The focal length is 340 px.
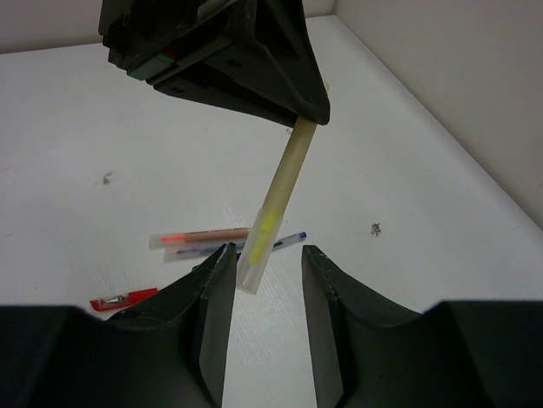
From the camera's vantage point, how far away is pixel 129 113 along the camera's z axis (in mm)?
490

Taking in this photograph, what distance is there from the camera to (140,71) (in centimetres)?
13.5

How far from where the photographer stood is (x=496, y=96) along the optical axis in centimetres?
52.3

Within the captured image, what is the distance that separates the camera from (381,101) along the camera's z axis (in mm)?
622

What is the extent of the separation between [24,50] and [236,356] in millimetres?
559

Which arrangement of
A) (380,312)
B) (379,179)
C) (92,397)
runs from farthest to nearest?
(379,179) → (380,312) → (92,397)

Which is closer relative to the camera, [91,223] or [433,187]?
[91,223]

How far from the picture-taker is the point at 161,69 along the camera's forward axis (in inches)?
5.22

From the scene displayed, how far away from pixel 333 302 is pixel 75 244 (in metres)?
0.369

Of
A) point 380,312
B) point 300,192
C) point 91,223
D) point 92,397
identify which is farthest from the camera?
point 300,192

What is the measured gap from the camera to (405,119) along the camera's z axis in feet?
1.990

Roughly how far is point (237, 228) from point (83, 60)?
1.242 ft

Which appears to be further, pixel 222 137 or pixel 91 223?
pixel 222 137

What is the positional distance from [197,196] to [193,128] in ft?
0.393

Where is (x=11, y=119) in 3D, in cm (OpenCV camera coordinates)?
(-34.5, -11.3, 44.5)

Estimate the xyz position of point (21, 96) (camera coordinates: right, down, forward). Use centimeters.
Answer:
(-35.0, -15.0, 47.0)

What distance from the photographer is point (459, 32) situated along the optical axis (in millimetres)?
539

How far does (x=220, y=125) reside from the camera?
1.678 feet

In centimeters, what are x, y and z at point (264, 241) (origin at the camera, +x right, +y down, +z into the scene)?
(-0.3, 1.7, 15.9)

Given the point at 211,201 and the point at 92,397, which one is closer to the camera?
the point at 92,397

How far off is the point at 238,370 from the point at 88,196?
264mm

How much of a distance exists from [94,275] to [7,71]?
360 mm

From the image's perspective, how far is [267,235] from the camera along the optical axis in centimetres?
15.9
